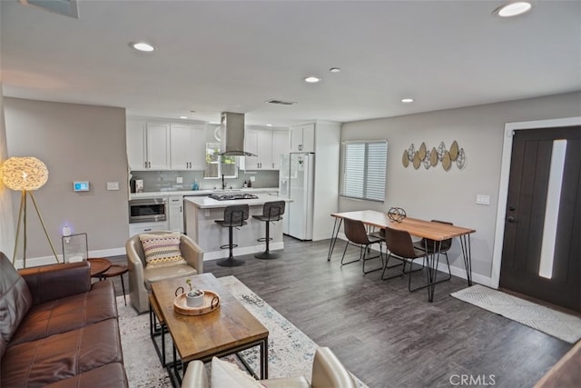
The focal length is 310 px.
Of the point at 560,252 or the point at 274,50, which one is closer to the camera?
the point at 274,50

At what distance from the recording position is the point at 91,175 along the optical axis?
4949 mm

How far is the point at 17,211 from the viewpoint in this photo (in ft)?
14.9

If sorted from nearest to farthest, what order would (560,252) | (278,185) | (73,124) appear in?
1. (560,252)
2. (73,124)
3. (278,185)

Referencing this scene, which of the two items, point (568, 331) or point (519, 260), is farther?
point (519, 260)

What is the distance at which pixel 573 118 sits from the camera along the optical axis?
11.1ft

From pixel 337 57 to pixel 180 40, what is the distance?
1151mm

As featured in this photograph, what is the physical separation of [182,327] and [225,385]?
1.03 metres

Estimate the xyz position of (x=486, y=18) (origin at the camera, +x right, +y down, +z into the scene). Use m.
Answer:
(1.09, -0.98, 1.74)

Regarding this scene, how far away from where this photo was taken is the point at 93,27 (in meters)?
1.96

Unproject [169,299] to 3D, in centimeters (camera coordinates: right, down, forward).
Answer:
(-98, 85, 251)

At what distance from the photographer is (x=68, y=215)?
485 cm

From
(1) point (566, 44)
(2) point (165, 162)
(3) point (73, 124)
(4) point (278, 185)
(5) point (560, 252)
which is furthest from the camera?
(4) point (278, 185)

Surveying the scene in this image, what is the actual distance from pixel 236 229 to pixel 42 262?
295 centimetres

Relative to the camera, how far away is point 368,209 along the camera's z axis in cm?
610

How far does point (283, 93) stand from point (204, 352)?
2865mm

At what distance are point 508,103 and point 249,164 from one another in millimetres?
5442

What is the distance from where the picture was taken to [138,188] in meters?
6.59

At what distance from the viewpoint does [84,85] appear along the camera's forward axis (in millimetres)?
3508

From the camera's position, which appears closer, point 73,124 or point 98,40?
point 98,40

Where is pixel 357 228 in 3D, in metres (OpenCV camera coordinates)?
(0.99, 0.51, 4.62)

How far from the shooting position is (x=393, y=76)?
2.93m

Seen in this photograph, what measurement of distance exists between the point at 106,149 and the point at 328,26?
4467mm
